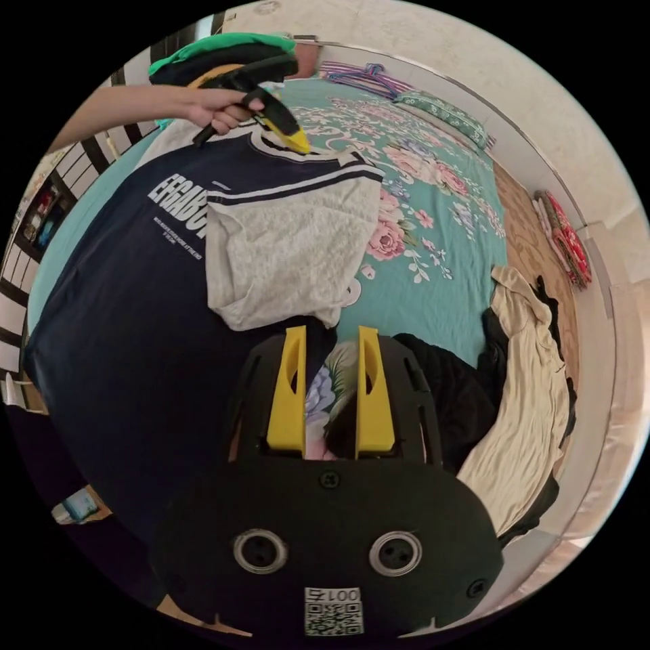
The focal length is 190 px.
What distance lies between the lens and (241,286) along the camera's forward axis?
0.587 feet

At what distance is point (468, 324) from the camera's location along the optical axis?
0.24 meters

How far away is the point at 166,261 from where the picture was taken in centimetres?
17.5

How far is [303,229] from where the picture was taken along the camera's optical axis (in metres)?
0.20

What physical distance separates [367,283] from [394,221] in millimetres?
125

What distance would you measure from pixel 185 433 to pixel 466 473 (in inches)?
12.44

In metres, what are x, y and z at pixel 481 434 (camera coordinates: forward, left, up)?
(0.157, -0.179, -0.119)

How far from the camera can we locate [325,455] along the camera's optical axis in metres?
0.17

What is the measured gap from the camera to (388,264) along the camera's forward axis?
0.757 ft

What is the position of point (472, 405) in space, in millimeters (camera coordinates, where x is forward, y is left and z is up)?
(154, -152, -77)

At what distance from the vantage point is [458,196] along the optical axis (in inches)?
12.53

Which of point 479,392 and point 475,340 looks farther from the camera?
point 475,340

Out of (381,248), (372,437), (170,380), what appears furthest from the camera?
(381,248)

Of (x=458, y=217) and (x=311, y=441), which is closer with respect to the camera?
(x=311, y=441)

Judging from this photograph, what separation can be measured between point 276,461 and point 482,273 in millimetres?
408

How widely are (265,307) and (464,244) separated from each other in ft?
1.18

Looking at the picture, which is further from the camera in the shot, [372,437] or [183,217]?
[183,217]

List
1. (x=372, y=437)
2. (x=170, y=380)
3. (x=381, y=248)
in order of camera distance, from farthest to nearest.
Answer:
(x=381, y=248) → (x=170, y=380) → (x=372, y=437)

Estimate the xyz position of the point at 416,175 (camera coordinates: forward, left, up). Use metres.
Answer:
(0.300, -0.194, 0.339)

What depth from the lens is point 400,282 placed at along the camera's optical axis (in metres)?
0.23

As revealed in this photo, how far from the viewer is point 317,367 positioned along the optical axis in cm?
18.8

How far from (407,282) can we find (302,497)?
0.25 m

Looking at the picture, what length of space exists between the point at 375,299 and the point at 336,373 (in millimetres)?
96
